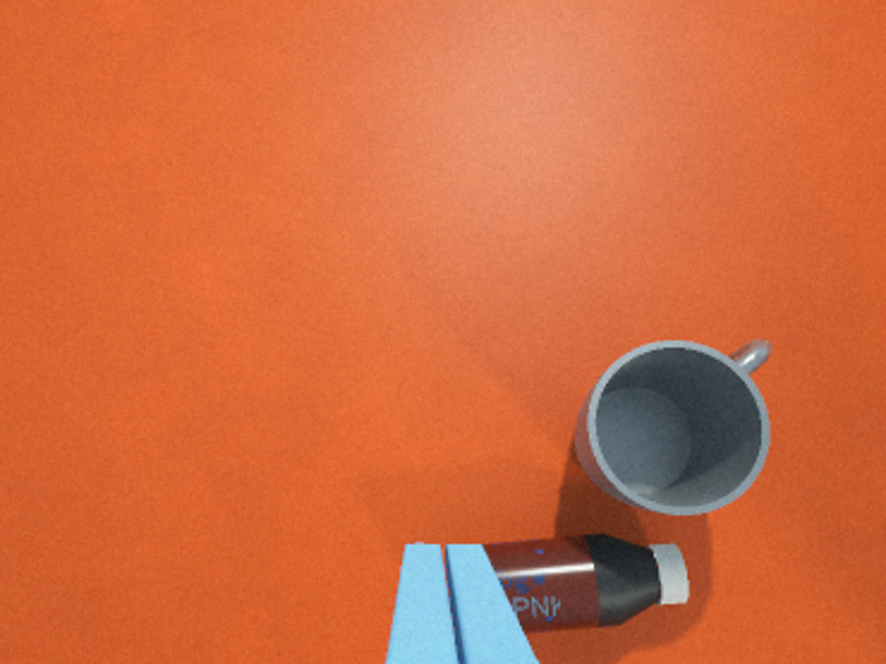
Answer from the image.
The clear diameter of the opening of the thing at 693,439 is 7.3 cm.
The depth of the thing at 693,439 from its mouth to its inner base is 8.0 cm.
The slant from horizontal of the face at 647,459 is 0 degrees.
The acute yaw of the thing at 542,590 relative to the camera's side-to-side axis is 7 degrees.
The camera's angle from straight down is 13 degrees.
